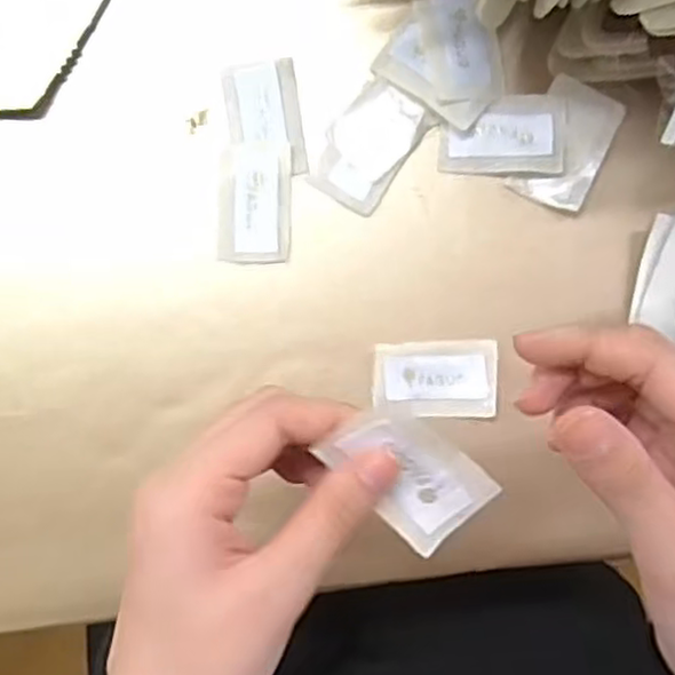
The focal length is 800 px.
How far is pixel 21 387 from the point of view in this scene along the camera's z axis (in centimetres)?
37.0

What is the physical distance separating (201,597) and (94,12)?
277 millimetres

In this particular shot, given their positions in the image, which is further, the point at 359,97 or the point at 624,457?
the point at 359,97

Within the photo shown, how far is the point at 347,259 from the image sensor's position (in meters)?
0.370

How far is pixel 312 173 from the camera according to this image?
1.213 ft

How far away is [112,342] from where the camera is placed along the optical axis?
37.2cm

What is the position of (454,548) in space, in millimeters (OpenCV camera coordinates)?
(53, 96, 368)

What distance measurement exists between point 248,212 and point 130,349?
8.5 centimetres

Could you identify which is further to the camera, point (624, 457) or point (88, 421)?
point (88, 421)

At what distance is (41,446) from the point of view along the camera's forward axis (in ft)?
1.213

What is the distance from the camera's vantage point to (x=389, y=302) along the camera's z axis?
37.2 centimetres

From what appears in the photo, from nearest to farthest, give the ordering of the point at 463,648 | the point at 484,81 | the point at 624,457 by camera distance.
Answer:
1. the point at 624,457
2. the point at 484,81
3. the point at 463,648

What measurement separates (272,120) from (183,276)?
0.273 ft

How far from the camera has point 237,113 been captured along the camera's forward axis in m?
0.369

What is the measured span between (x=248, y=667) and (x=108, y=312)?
0.640ft

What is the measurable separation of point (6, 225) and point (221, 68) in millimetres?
126

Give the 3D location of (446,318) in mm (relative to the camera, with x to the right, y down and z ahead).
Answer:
(50, -9, 373)

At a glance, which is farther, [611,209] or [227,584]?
[611,209]

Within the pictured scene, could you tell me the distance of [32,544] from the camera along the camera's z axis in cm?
36.7

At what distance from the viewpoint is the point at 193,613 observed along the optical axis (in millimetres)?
232

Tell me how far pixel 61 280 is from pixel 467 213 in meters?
0.193

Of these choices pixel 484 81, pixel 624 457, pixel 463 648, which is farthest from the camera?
pixel 463 648

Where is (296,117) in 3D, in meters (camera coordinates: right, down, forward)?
(-0.019, -0.102, 0.370)
